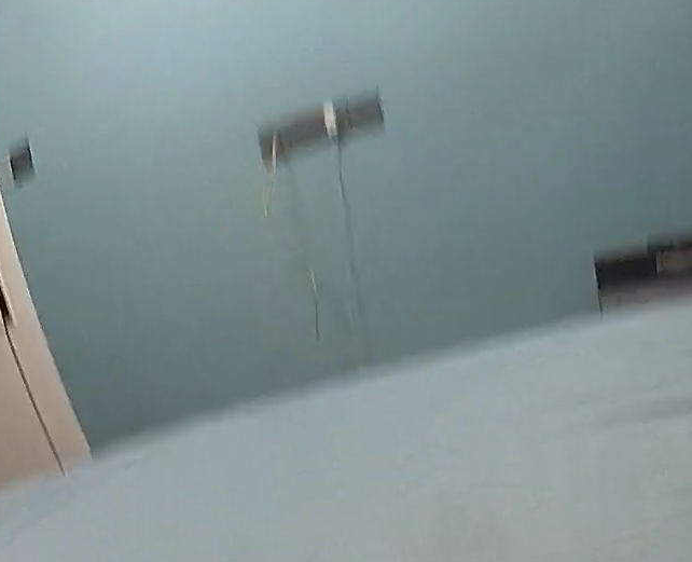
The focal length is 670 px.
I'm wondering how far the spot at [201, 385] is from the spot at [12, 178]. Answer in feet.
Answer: 3.0 ft
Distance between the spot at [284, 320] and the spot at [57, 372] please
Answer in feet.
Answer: 2.5 ft
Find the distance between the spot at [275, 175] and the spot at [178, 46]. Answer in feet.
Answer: 1.6 ft
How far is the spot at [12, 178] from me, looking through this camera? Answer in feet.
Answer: 6.1 ft
